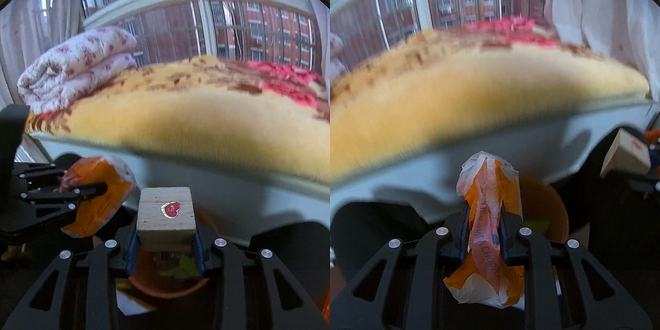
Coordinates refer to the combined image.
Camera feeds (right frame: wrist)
**Farther one, the round brown bin near (549,203) or the surface at (491,202)? Answer in a sentence.**
Between the round brown bin near (549,203) and the surface at (491,202), the greater distance from the camera belongs to the round brown bin near (549,203).

**closest to cam between the surface at (474,216) and the surface at (462,63)? Answer in a sentence.**
The nearer to the camera, of the surface at (474,216) and the surface at (462,63), is the surface at (474,216).

**What's the distance to the surface at (493,52) from the camera position in inches? Roughly is fine. Answer in a sentence.**
The surface at (493,52) appears at a camera distance of 12 inches.

